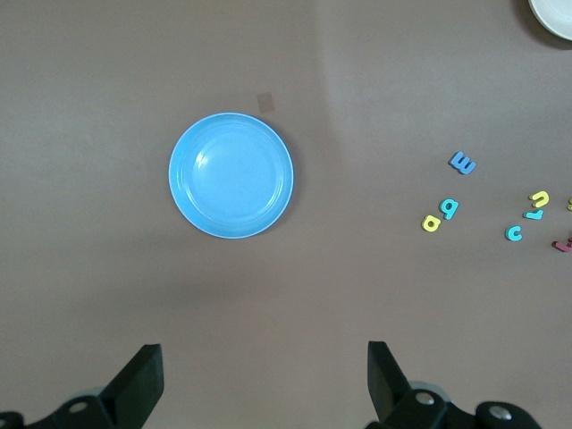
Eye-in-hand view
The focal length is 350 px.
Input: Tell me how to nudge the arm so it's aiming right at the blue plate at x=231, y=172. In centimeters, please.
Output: left: 8.4 cm; up: 10.2 cm
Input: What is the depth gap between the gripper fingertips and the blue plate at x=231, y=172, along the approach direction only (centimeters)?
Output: 40.8 cm
